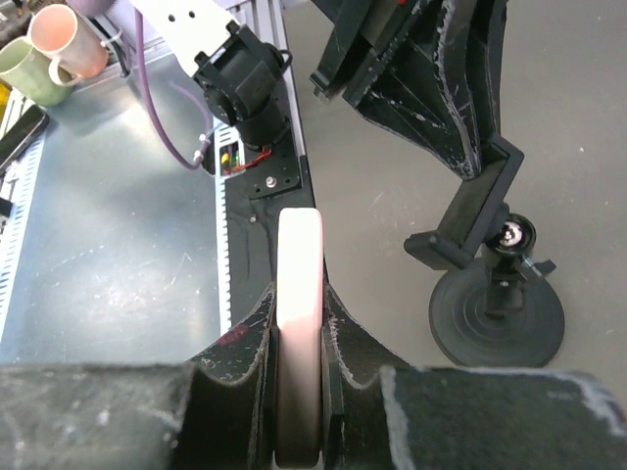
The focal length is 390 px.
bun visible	False.
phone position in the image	[299, 284]
